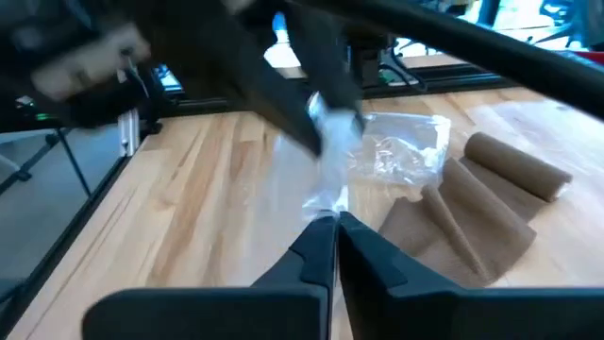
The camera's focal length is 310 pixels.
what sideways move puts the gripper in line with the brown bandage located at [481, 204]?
15.6 cm right
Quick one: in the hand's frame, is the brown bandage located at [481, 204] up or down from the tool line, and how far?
7.7 cm down
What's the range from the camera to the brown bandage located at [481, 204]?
29.1 cm
